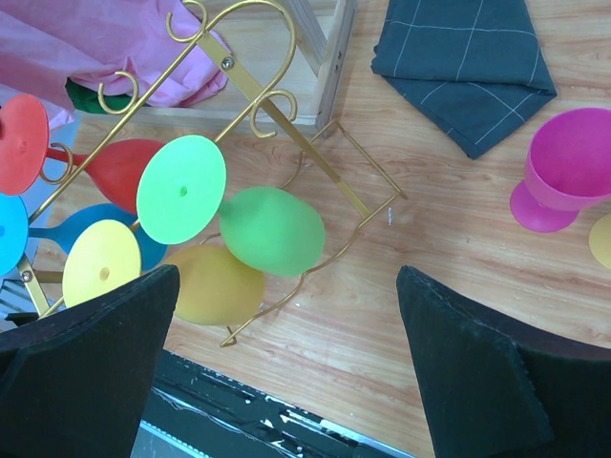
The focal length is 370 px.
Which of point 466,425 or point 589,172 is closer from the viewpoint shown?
point 466,425

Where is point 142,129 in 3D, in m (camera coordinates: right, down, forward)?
(-0.323, -0.196, 0.746)

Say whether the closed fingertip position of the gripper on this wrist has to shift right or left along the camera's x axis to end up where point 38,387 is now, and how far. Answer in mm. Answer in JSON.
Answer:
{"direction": "left", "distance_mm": 45}

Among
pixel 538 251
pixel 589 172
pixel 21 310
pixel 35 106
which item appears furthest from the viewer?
pixel 21 310

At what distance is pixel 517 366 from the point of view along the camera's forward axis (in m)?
0.07

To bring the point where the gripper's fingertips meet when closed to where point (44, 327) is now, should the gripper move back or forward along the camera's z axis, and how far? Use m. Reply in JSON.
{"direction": "back", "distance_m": 0.064}

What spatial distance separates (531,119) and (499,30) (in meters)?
0.13

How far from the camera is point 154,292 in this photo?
0.413ft

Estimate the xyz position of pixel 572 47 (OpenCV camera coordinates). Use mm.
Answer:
(355, -236, 484)

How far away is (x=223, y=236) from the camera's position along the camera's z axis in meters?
0.31

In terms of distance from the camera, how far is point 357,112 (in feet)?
1.91

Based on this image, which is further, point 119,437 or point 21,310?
point 21,310

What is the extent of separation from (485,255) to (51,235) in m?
0.49

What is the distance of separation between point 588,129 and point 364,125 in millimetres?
298

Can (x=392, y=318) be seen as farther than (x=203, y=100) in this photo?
No

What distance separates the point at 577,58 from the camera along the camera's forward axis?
48.0cm

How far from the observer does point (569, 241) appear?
0.44 metres

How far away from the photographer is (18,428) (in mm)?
68

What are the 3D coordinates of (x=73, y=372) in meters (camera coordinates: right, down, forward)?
(-0.051, 0.033, 0.082)

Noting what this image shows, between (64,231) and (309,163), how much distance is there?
35.5 centimetres

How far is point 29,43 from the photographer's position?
1.736 feet

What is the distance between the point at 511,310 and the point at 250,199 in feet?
1.16

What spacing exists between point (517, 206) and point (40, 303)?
0.52m

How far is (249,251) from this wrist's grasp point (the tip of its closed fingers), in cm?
16.8

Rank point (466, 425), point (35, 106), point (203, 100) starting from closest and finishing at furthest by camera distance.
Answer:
point (466, 425) → point (35, 106) → point (203, 100)

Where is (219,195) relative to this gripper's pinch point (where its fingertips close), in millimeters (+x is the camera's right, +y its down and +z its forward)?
(-46, -39, 83)

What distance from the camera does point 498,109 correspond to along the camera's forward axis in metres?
0.48
